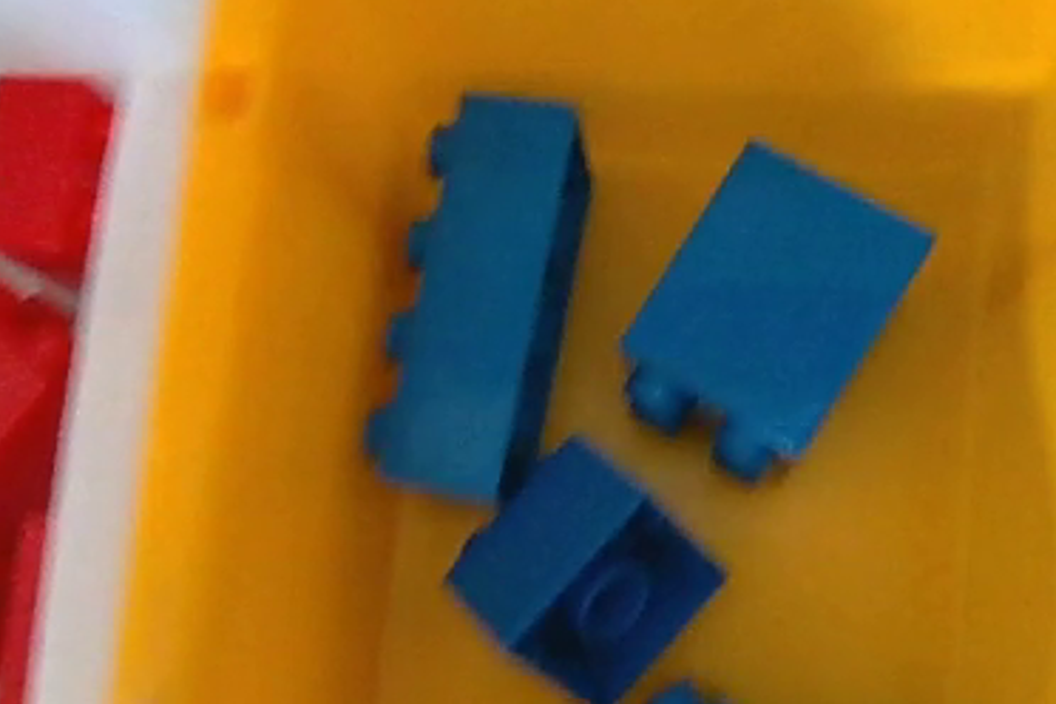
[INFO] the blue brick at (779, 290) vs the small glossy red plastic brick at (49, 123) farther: the small glossy red plastic brick
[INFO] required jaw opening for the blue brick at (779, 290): 31 mm
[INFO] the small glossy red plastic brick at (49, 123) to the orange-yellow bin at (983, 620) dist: 176 mm
